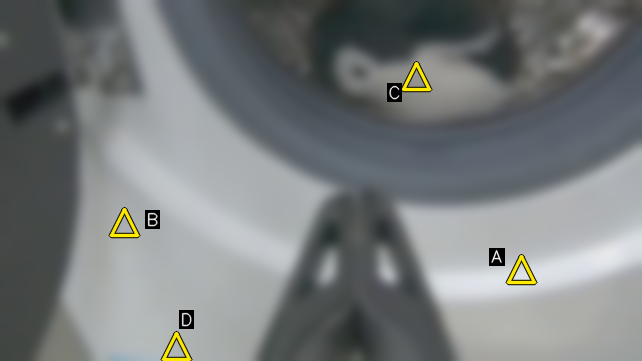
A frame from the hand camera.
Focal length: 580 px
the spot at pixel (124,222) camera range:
424 millimetres
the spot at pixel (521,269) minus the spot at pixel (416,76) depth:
-107 millimetres
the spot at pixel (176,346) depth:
514 millimetres
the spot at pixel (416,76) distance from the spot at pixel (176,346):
325 millimetres
